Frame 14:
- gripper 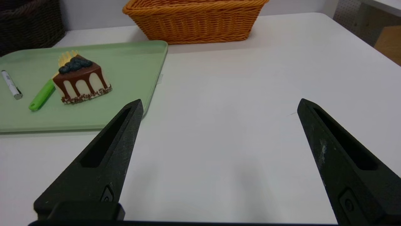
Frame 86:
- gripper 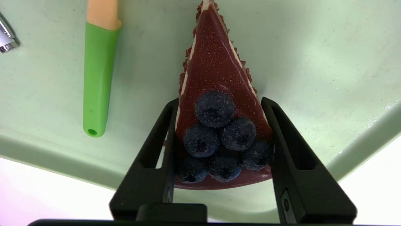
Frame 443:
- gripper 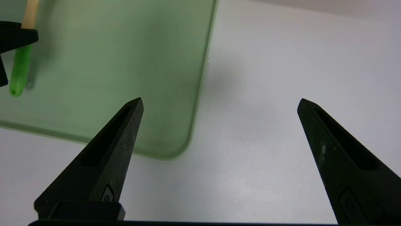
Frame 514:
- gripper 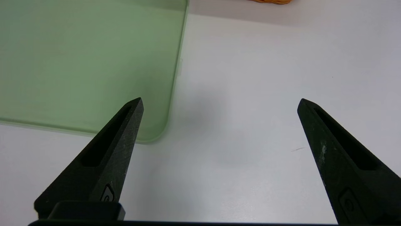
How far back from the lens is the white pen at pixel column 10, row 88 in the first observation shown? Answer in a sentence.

The white pen at pixel column 10, row 88 in the first observation shown appears at a camera distance of 33.9 cm.

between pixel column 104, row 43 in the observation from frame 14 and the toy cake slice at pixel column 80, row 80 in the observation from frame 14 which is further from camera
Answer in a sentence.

Measured from the camera, the farther of pixel column 104, row 43 in the observation from frame 14 and the toy cake slice at pixel column 80, row 80 in the observation from frame 14 is pixel column 104, row 43 in the observation from frame 14.

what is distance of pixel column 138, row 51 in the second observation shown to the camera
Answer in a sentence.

Seen from the camera, pixel column 138, row 51 in the second observation shown lies at a depth of 11.7 cm.

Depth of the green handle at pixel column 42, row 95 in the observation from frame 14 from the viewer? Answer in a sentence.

Looking through the camera, the green handle at pixel column 42, row 95 in the observation from frame 14 is about 31.8 cm away.

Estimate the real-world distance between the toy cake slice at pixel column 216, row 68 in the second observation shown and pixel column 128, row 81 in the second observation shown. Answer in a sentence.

Taking depth into account, the toy cake slice at pixel column 216, row 68 in the second observation shown and pixel column 128, row 81 in the second observation shown are 6.3 cm apart.

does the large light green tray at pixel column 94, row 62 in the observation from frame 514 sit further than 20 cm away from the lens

yes

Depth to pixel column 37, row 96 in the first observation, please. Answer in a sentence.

The scene depth at pixel column 37, row 96 in the first observation is 31.2 cm.

